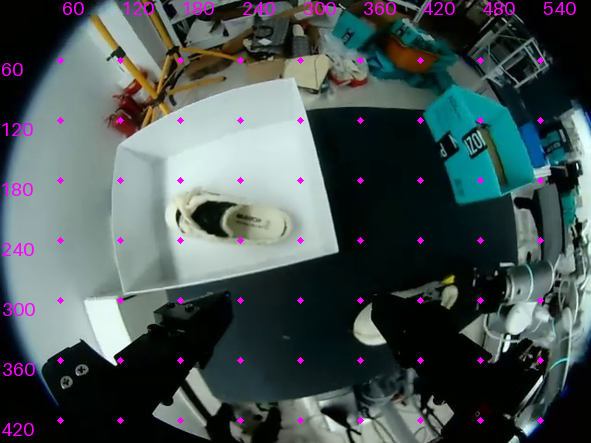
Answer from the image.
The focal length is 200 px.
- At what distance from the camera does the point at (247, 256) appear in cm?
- 37.3 cm
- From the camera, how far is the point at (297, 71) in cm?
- 99.2 cm
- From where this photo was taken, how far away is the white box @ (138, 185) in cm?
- 31.9 cm
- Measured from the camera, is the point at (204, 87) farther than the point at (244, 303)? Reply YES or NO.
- YES
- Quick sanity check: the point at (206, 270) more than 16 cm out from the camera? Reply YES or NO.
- YES
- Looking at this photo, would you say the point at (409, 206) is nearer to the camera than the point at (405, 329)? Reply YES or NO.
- NO
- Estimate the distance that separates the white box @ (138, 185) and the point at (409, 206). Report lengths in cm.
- 62.6 cm
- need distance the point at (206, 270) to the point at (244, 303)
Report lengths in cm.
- 10.3 cm
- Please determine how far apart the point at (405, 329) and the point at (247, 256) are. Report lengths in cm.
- 34.4 cm
